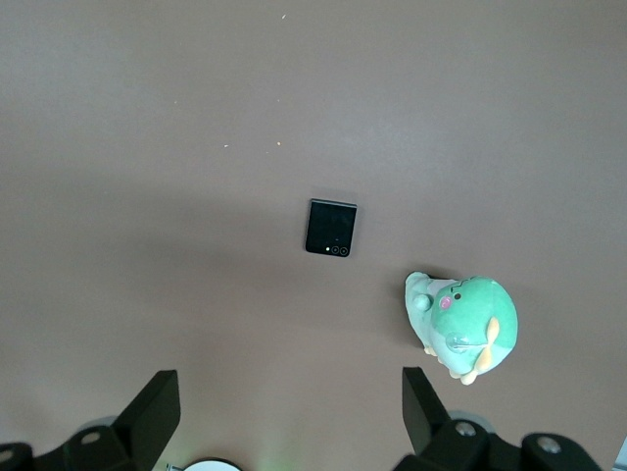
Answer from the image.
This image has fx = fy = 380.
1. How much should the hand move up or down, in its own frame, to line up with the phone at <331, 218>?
The gripper should go 1.5 in up.
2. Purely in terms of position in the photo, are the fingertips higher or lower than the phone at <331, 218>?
The fingertips are lower in the photo.
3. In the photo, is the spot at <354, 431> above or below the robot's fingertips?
In the photo, the spot at <354, 431> is below the robot's fingertips.
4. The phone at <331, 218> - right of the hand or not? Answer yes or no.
Yes.
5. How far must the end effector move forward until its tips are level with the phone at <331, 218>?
Close to 17.2 in.
